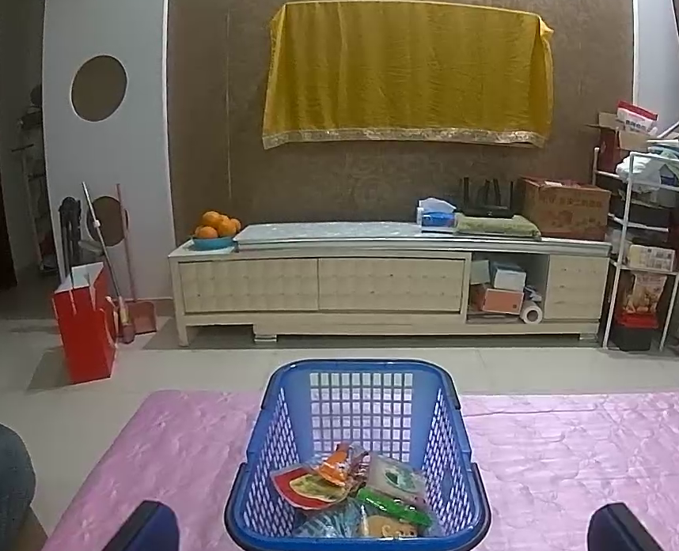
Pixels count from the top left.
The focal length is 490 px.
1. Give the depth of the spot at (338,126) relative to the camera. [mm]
about 1858 mm
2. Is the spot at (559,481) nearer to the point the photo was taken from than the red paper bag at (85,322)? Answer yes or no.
yes
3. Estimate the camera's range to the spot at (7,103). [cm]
about 264 cm
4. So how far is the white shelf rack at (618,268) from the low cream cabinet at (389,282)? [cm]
about 89 cm
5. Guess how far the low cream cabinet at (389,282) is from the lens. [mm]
about 1746 mm
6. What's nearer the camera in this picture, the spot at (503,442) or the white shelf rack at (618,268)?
the spot at (503,442)
